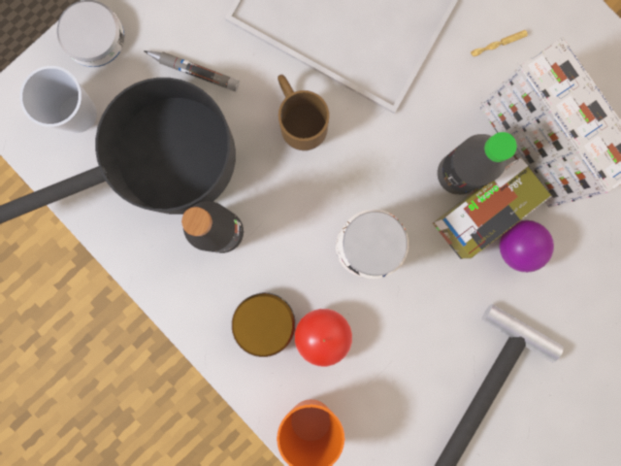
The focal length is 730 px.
What's the straight distance from the bottle at <475, 162> over to the hammer at <497, 377>?
[A] 0.214 meters
[B] 0.447 meters
[C] 0.309 meters
[D] 0.148 meters
=> C
Guess how far the spot at pixel <604, 134> is from the lens.
[A] 0.436 meters
[B] 0.809 meters
=> B
What's the range from the camera to the spot at pixel <128, 45>?
[A] 1.987 meters
[B] 1.018 meters
[C] 3.879 meters
=> B
The box at <491, 210> is how far from the camera?
[A] 0.935 meters
[B] 0.480 meters
=> A
I'd like the distance from the camera to the hammer at <497, 377>.
[A] 0.211 meters
[B] 0.099 meters
[C] 0.453 meters
[D] 0.971 meters
=> D
Measure how far the spot at pixel <468, 264> and the box at <491, 210> are from each other.
[A] 0.199 meters
[B] 0.101 meters
[C] 0.393 meters
=> B
Is it more than 2 meters from the camera to the bottle at <475, 162>?
[A] No
[B] Yes
=> A
What's the camera depth reading for the spot at pixel <492, 79>?
[A] 0.719 meters
[B] 1.433 meters
[C] 1.015 meters
[D] 2.023 meters
=> C
